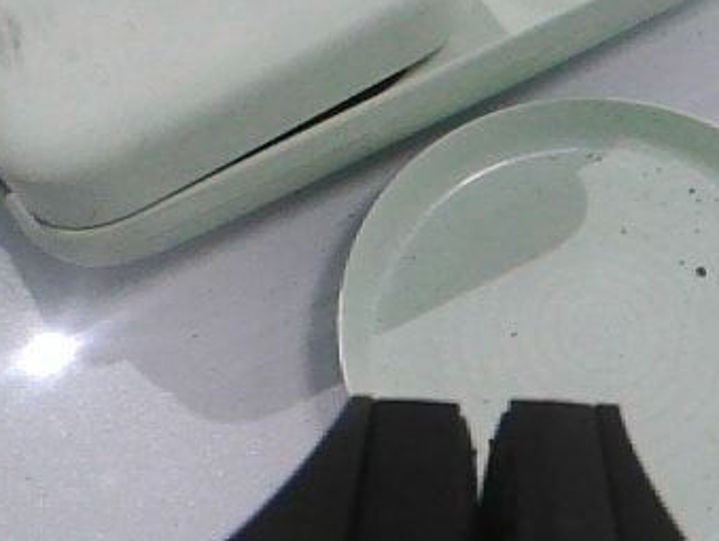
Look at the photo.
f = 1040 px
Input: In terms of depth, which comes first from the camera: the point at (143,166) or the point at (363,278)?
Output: the point at (143,166)
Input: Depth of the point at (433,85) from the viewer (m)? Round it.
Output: 0.36 meters
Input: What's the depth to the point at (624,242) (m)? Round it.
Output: 0.38 meters
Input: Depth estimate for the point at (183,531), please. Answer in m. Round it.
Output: 0.35 meters
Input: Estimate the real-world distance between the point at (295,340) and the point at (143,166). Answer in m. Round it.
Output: 0.09 meters
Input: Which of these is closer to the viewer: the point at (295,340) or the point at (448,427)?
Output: the point at (448,427)
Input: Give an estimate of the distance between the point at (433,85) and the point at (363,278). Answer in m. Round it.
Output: 0.07 meters
